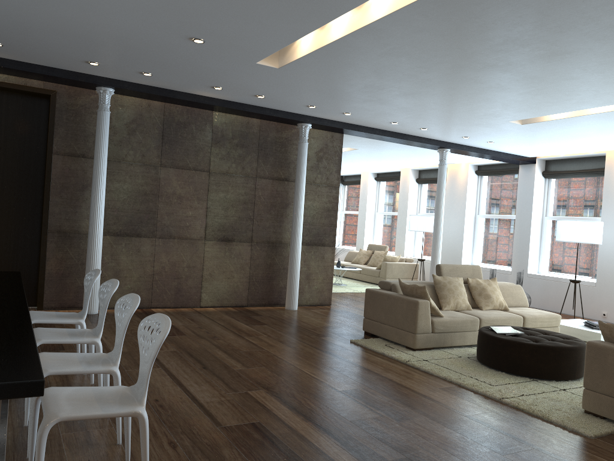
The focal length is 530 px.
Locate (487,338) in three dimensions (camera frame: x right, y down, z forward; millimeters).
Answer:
(1847, 1106, 5433)

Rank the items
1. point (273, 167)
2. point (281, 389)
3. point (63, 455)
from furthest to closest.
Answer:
point (273, 167) → point (281, 389) → point (63, 455)

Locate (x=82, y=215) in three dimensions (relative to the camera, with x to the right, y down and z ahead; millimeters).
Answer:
(-2953, -193, 6994)

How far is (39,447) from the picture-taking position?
2.20 metres

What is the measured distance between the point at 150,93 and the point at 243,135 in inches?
62.8

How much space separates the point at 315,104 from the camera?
734 cm

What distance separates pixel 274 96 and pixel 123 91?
6.46 ft

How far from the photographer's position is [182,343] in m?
5.61

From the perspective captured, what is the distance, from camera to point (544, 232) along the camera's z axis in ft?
35.7

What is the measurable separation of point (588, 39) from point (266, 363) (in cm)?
394

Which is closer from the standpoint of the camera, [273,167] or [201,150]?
[201,150]

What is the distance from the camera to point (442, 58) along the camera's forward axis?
198 inches

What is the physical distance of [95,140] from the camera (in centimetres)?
682

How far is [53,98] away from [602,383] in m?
6.74

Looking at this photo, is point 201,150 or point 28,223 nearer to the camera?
point 28,223

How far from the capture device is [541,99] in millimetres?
6251

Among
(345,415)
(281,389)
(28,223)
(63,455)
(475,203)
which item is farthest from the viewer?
(475,203)

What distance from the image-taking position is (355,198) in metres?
16.9

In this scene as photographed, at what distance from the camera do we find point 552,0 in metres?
3.66

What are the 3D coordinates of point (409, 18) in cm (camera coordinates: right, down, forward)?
(79, -165, 413)

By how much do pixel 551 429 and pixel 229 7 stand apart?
13.1ft

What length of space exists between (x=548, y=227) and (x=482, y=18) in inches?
306

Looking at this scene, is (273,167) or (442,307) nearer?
(442,307)
